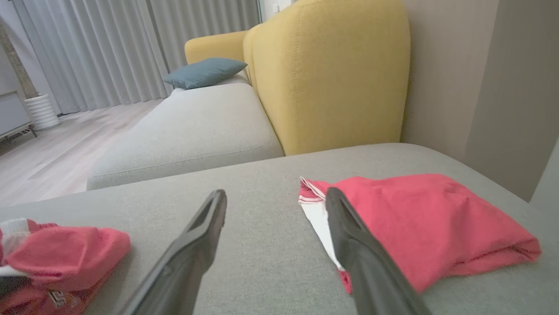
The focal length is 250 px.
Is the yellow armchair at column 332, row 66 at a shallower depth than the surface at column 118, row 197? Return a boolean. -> false
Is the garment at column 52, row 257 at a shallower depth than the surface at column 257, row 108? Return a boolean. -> true
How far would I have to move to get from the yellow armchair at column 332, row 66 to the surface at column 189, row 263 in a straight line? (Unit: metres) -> That's roughly 0.565 metres.
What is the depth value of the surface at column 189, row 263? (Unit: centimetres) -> Depth: 7.0 centimetres.
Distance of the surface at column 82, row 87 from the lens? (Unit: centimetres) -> 336.2 centimetres from the camera.
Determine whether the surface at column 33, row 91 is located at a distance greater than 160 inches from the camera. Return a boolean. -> false
